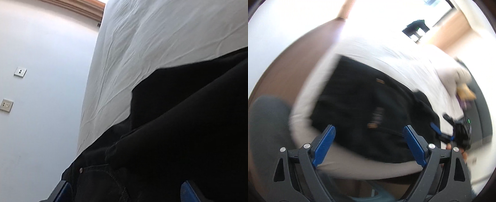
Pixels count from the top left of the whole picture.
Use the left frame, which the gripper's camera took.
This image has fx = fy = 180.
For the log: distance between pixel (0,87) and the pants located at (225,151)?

Roughly 1.37 metres.

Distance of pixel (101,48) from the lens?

Roughly 0.56 metres.

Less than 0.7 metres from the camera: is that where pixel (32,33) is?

No.

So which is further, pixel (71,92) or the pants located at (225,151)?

Pixel (71,92).

